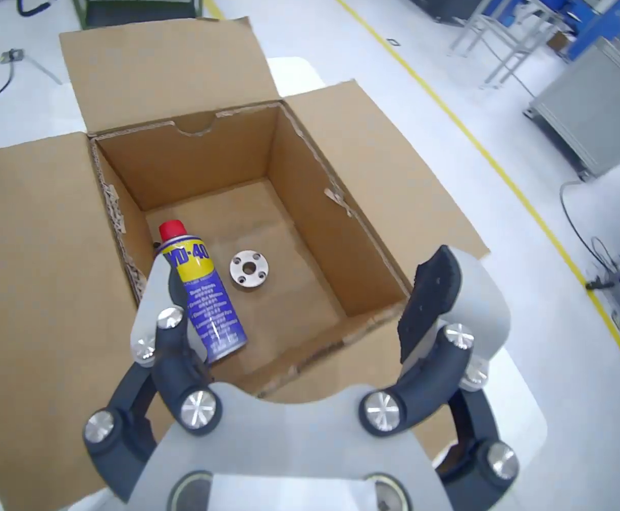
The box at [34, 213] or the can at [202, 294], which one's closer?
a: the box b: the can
a: the box

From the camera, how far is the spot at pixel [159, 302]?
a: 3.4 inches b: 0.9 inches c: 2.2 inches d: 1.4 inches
a: 3.4 inches

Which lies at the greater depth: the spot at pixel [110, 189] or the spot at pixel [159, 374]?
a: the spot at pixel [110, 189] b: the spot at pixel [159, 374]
a: the spot at pixel [110, 189]

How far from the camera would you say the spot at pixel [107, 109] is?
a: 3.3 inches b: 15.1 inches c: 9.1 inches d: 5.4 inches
c: 9.1 inches

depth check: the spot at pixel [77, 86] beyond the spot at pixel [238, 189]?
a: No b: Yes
a: No

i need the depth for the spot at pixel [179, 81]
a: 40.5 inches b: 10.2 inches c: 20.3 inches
b: 10.2 inches

